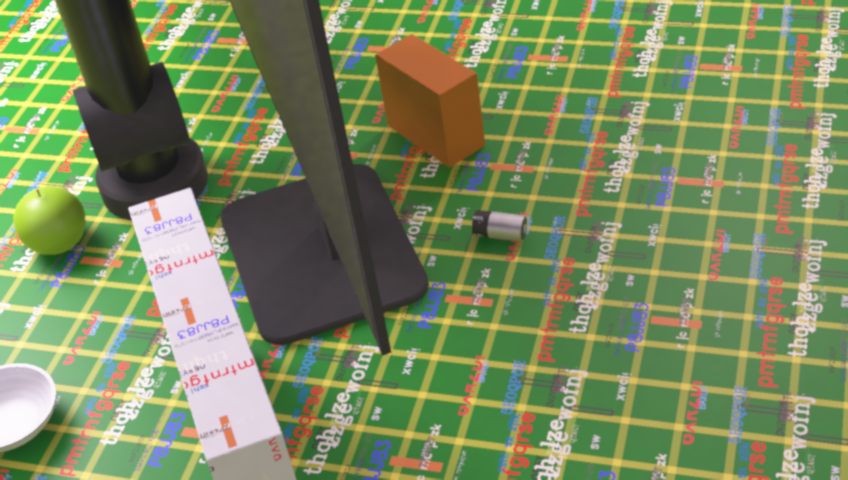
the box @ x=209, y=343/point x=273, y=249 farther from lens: point x=273, y=249
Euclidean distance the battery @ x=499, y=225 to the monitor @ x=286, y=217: 23 cm
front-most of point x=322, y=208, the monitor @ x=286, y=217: point x=322, y=208
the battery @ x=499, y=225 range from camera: 132 cm
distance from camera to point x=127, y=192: 141 cm
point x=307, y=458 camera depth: 117 cm
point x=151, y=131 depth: 137 cm
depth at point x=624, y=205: 135 cm
